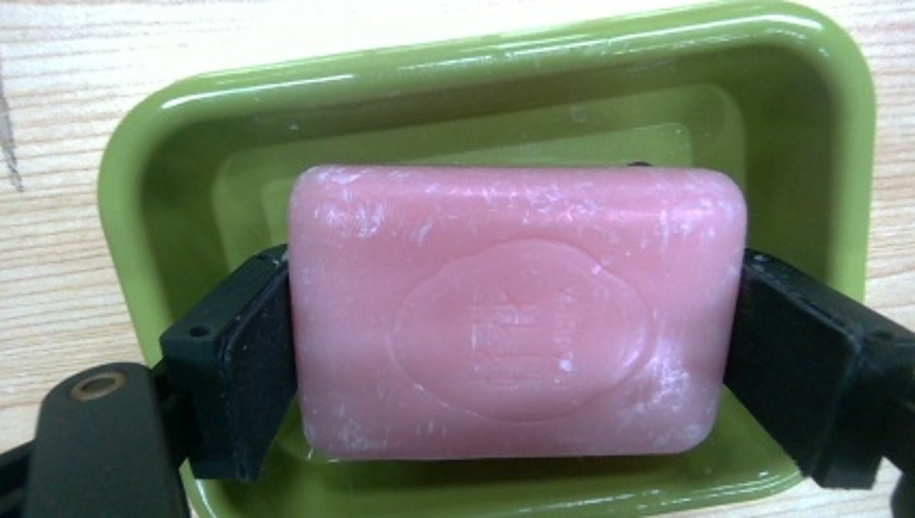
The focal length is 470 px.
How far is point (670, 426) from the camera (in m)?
0.076
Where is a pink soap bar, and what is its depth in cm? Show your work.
Location: (516, 294)
Endpoints: (294, 312), (732, 312)
Size in the image = 732 - 294 = 438 px
Real size ≈ 6.9 cm
Distance from the camera = focal length · real size / size in the image = 470 · 6.9 / 438 = 7.4 cm
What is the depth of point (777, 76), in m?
0.081
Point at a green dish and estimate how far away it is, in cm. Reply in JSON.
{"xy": [721, 87], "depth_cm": 9.2}
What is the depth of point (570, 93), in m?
0.088
